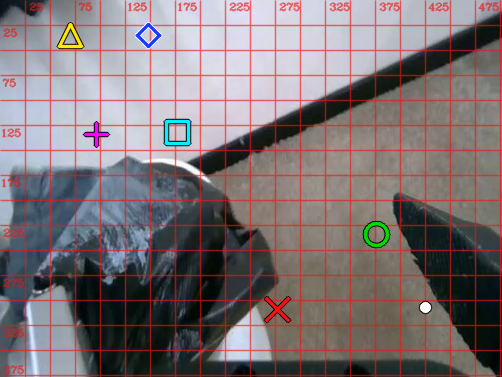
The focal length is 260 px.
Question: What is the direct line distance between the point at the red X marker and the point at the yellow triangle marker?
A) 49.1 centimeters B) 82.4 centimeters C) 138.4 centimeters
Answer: A)

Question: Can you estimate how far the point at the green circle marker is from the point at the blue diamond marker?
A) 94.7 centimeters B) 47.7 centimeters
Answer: B)

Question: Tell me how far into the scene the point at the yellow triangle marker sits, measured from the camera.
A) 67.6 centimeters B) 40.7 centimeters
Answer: B)

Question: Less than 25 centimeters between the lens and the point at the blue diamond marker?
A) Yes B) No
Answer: B)

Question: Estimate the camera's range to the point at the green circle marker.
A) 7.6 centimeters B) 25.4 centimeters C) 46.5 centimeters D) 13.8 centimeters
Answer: C)

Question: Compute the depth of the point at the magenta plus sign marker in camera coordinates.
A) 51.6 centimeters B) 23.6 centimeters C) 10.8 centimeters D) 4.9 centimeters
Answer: A)

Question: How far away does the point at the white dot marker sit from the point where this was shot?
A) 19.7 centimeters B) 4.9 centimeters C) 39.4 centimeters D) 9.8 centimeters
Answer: C)

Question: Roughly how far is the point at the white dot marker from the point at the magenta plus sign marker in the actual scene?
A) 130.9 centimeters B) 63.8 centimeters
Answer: B)

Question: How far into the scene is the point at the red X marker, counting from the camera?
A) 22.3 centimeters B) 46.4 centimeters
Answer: B)

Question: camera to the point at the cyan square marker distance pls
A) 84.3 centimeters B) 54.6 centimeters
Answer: B)

